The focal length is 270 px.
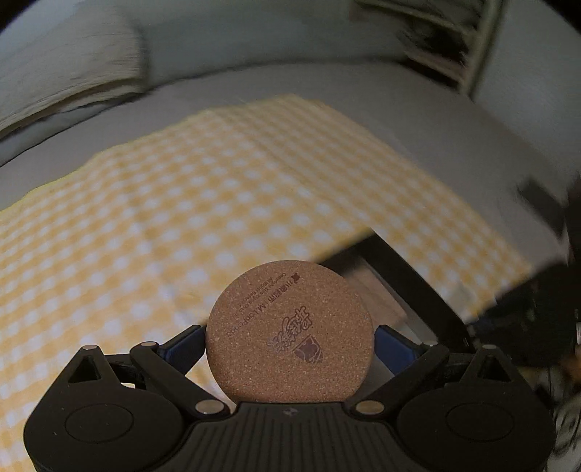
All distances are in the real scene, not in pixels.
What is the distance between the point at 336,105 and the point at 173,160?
450 mm

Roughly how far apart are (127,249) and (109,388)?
301mm

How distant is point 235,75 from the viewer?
0.723 m

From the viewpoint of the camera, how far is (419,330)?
27.1 cm

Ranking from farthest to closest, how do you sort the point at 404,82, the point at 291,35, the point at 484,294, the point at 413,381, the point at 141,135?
1. the point at 404,82
2. the point at 291,35
3. the point at 141,135
4. the point at 484,294
5. the point at 413,381

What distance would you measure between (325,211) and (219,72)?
0.741 meters

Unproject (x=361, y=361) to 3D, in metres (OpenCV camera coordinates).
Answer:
(0.036, 0.048, 0.124)

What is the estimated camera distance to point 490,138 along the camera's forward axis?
68.3 centimetres

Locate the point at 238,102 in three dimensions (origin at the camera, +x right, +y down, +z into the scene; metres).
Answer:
(-0.128, -0.406, 0.587)

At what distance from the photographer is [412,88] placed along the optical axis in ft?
2.766

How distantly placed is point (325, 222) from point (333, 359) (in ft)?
0.857

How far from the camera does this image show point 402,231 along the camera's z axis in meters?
0.372

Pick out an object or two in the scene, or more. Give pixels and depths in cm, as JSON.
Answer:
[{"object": "round cork coaster", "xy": [291, 332], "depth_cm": 13.1}]

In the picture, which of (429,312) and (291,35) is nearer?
(429,312)

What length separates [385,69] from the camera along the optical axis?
0.969m

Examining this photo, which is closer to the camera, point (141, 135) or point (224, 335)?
point (224, 335)

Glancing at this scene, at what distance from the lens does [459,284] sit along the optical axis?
32.5 centimetres

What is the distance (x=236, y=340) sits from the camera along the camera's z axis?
0.131 m
